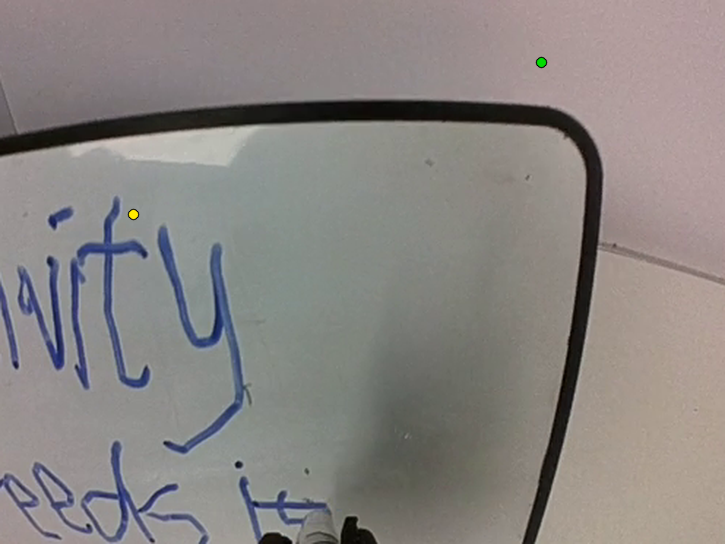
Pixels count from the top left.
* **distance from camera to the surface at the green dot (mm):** 391
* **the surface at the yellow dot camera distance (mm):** 140
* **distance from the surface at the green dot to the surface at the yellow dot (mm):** 373
